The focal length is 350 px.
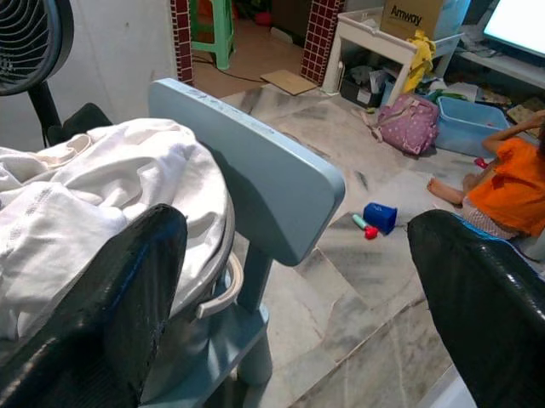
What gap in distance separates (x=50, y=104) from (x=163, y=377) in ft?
2.139

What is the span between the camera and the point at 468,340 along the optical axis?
0.076m

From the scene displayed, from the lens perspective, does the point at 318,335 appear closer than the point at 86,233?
No

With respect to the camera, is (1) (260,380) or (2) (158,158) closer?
(2) (158,158)

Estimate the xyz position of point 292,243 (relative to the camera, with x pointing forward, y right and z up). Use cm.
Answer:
(51.0, 2.9, -6.5)

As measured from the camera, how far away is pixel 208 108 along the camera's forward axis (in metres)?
0.504

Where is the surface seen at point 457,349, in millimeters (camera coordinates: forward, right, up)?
(80, 43, -35)

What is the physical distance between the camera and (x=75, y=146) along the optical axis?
445 millimetres

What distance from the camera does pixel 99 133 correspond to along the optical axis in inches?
18.35

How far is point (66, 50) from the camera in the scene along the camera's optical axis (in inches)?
24.57

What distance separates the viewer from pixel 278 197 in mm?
489

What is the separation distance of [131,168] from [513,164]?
1243 mm

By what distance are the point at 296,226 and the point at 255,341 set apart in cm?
30.7

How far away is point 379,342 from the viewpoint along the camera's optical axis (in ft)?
3.245

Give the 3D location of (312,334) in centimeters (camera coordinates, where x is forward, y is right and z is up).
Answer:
(98.4, 11.2, -38.5)

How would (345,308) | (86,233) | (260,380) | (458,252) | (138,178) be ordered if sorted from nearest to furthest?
(458,252)
(86,233)
(138,178)
(260,380)
(345,308)

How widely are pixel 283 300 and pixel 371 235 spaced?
1.398 feet

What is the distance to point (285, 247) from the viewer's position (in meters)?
0.524

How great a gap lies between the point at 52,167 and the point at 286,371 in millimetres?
761

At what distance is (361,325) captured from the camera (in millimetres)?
1021

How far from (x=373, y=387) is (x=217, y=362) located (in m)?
0.505

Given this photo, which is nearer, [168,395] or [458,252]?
[458,252]

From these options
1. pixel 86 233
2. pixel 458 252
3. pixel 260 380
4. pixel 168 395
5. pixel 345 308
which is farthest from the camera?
pixel 345 308
